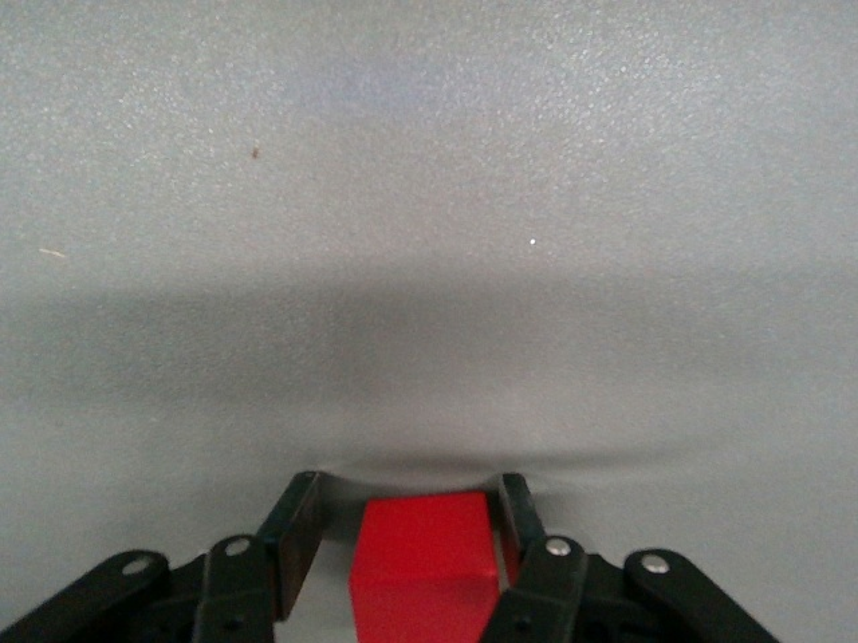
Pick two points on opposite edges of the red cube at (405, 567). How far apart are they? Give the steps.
True size ≈ 3.6 cm
Opposite edges: (351, 567), (498, 567)
Size in the image = 498 - 351 = 147 px
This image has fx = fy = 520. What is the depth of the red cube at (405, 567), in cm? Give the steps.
Distance from the camera = focal length * true size / size in the image = 520 * 3.6 / 147 = 12.7 cm
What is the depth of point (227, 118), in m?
0.134
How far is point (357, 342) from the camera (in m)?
0.146
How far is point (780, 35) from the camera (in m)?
0.132
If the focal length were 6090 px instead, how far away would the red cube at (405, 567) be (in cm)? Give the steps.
Distance from the camera = focal length * true size / size in the image = 6090 * 3.6 / 147 = 149.1 cm
